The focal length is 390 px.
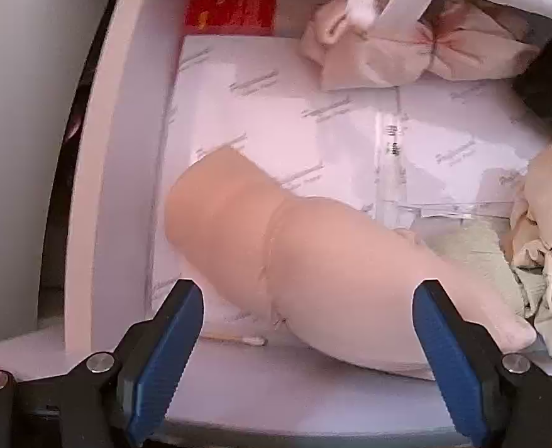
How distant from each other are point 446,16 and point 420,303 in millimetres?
172

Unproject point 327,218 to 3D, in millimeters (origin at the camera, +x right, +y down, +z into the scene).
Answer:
(22, -2, 169)

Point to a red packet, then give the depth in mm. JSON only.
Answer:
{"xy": [234, 0], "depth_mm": 241}

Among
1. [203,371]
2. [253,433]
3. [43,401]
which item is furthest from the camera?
[203,371]

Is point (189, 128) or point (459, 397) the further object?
point (189, 128)

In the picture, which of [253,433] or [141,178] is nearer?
[253,433]

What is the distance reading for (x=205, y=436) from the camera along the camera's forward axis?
13.4cm

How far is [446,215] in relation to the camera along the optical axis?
224 mm

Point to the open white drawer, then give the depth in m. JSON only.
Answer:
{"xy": [114, 145], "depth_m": 0.176}

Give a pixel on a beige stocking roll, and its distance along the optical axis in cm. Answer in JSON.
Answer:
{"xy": [290, 245], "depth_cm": 16.8}

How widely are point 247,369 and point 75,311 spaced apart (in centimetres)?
9.1

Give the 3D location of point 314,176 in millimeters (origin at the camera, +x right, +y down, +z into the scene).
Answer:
(23, -29, 230)

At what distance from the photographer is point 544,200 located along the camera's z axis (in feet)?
0.58

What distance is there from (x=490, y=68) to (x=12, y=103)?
1.018 feet

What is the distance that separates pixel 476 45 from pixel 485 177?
0.284 feet

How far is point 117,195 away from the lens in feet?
0.61

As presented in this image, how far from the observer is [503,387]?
6.7 centimetres

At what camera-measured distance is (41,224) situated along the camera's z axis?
10.32 inches

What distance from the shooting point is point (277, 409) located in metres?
0.15

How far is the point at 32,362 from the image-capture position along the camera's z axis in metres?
0.14
